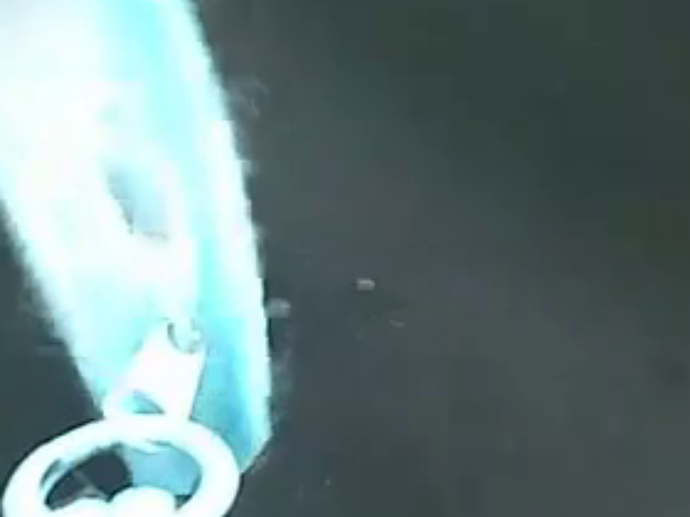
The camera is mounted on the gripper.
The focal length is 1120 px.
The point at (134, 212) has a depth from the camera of 14 cm.
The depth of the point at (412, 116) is 40 cm.
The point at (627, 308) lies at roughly 40 cm from the camera.
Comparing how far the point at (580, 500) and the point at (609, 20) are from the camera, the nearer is the point at (580, 500).
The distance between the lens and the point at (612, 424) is 38 cm.
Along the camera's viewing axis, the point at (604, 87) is 43 cm out.
